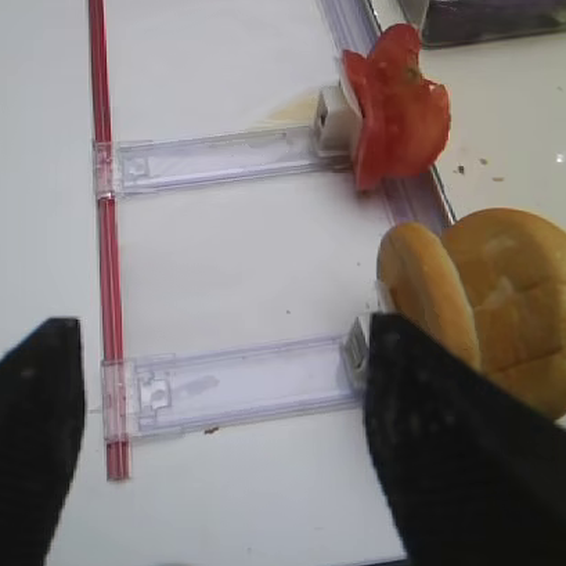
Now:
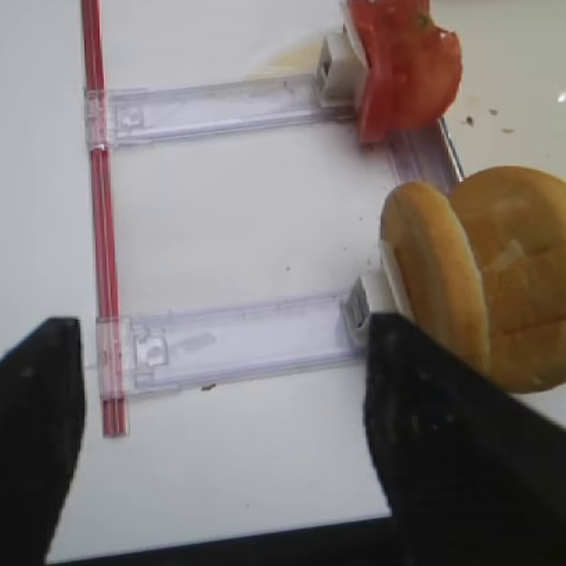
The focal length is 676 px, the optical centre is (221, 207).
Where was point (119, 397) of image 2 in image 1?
[123, 440]
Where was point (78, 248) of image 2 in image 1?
[84, 293]
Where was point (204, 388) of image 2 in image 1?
[206, 431]
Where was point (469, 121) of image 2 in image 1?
[461, 169]
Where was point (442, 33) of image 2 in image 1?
[431, 86]
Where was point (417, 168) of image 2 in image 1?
[412, 214]
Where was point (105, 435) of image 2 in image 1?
[109, 478]
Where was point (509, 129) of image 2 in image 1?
[500, 177]
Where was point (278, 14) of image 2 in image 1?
[277, 71]
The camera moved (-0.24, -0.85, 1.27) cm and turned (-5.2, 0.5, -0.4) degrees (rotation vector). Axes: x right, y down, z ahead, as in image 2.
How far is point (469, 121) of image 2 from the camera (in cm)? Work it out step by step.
Match in image 1: (461, 169)
Lens distortion: small
Corrected for the turn = (461, 169) rotated by (5.2, -0.5, 0.4) degrees = (457, 109)
Parallax in x = 457 - 469 = -12 px
Pixels from centre = 457 - 221 = 236 px
Depth = (focal length * move right - pixels from centre * move ahead) / parallax = (676 * (-0.24) - 236 * 1.27) / (-12) = (-162.24 - 299.72) / (-12) = -461.96 / (-12) = 38.5 cm
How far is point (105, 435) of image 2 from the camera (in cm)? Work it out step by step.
Match in image 1: (109, 478)
Lens distortion: small
Corrected for the turn = (109, 478) rotated by (5.2, -0.5, 0.4) degrees = (105, 409)
Parallax in y = 409 - 435 = -26 px
Pixels from centre = 409 - 207 = 202 px
Depth = (focal length * move down - pixels from centre * move ahead) / parallax = (676 * (-0.85) - 202 * 1.27) / (-26) = (-574.6 - 256.54) / (-26) = -831.14 / (-26) = 32.0 cm
